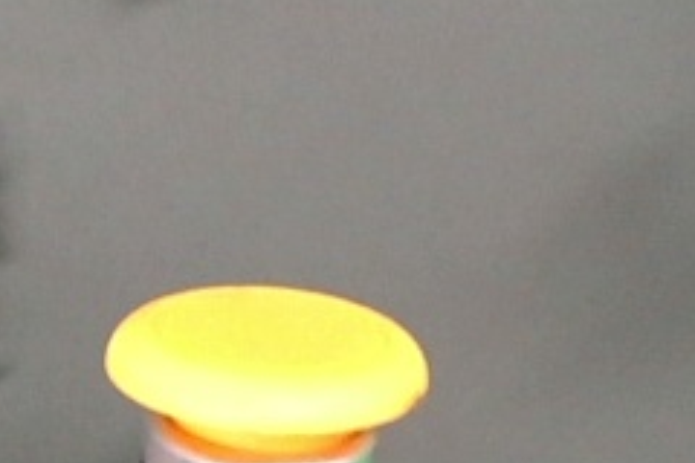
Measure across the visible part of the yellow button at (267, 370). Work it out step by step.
Actual size ~ 3.7 cm
Edge pixels: (108, 370), (427, 370)
Size in pixels = 427 - 108 = 319 px
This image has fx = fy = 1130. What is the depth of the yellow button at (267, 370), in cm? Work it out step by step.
Distance from the camera = focal length * actual size / size in pixels = 1130 * 3.7 / 319 = 13.1 cm
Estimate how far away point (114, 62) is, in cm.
32.0
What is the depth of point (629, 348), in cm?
34.8
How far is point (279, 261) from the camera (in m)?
0.335
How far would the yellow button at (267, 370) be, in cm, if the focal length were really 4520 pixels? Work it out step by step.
Distance from the camera = focal length * actual size / size in pixels = 4520 * 3.7 / 319 = 52.4 cm
